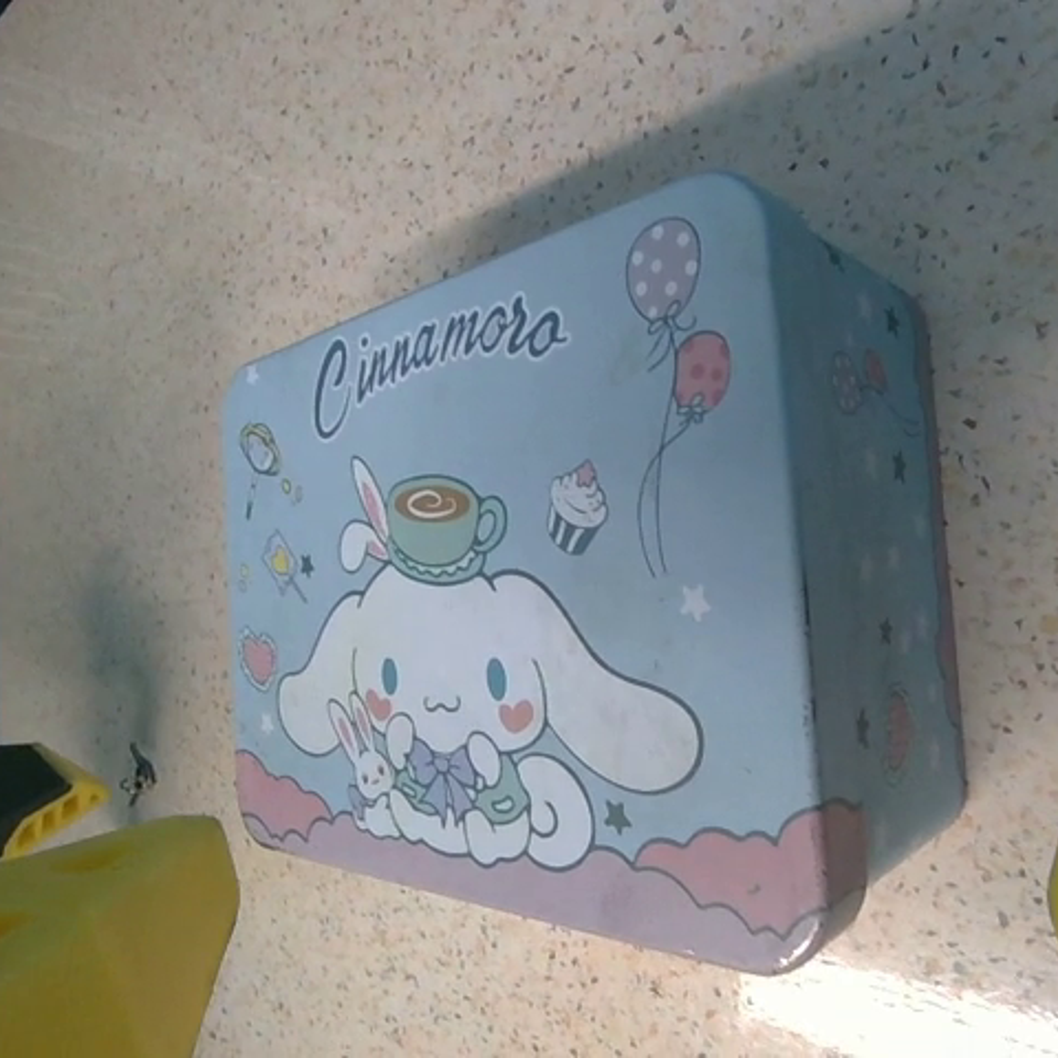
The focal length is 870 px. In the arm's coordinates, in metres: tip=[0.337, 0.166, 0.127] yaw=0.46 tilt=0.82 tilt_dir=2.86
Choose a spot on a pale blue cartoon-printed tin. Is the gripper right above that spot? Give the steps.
Pale blue cartoon-printed tin: pixel (596, 660)
Going straight down, the gripper lands at: (838, 776)
Offset right in the image ~ -0.043 m
Offset up in the image ~ 0.015 m
Image right, in the arm's axes = (cos(yaw), sin(yaw)) = (cos(0.46), sin(0.46)) = (0.896, 0.444)
Image up, in the arm's axes = (-sin(yaw), cos(yaw)) = (-0.444, 0.896)
Move = offset right * image right + offset up * image up = -0.043 * (0.896, 0.444) + 0.015 * (-0.444, 0.896) = (-0.045, -0.006) m
New position = tip + move = (0.337, 0.166) + (-0.045, -0.006) = (0.292, 0.160) m
Length of the move = sqrt((-0.045)**2 + (-0.006)**2) = 0.045 m
Lined up (within 0.02 m)? 0.045 >= 0.02, so no
